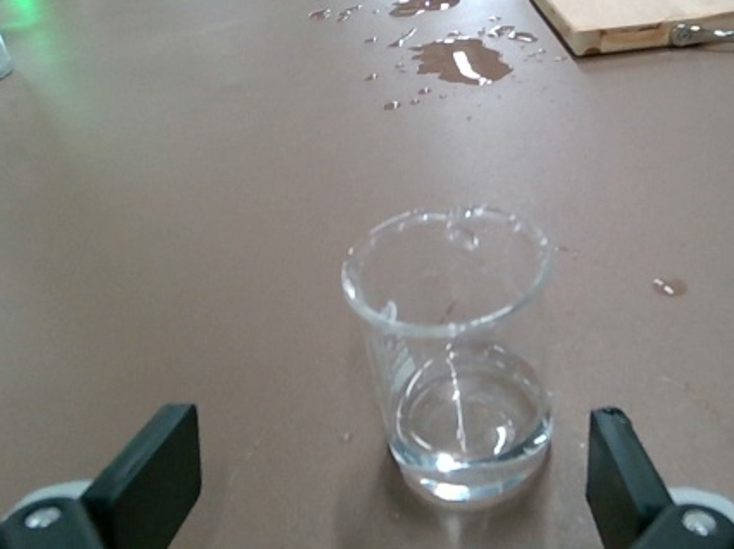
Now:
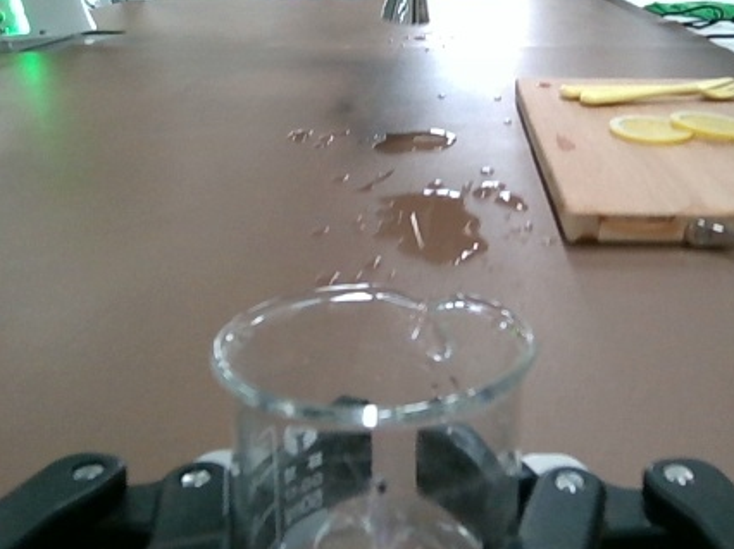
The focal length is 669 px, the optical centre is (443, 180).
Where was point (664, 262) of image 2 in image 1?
[655, 60]
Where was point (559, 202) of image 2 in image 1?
[564, 28]
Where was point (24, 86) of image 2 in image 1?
[31, 13]
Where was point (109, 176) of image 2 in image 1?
[169, 65]
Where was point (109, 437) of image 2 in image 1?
[277, 212]
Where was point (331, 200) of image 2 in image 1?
[371, 55]
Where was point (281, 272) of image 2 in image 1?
[353, 106]
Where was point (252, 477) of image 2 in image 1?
on the gripper
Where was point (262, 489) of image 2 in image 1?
on the gripper
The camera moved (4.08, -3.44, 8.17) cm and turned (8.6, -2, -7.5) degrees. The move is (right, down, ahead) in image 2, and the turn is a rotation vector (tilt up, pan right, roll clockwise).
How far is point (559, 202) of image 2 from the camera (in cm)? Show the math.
Same point in image 1: (564, 28)
Lens distortion: small
With the camera's turn undone = (564, 28) rotated by (-8.6, 2, 7.5) degrees = (598, 148)
Disparity in y = 148 - 202 = -54 px
Pixels from centre = 148 - 180 = -32 px
Depth = (focal length * move down - pixels from centre * move ahead) / disparity = (669 * (-3.44) - (-32) * 8.17) / (-54) = (-2301.36 - (-261.44)) / (-54) = -2039.92 / (-54) = 37.8 cm
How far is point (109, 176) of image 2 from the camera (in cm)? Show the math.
Same point in image 1: (169, 65)
Lens distortion: small
With the camera's turn undone = (169, 65) rotated by (-8.6, 2, 7.5) degrees = (211, 135)
Disparity in x = 211 - 109 = 102 px
Pixels from centre = 211 - 443 = -232 px
Depth = (focal length * move right - pixels from centre * move ahead) / disparity = (669 * 4.08 - (-232) * 8.17) / 102 = (2729.52 - (-1895.44)) / 102 = 4624.96 / 102 = 45.3 cm
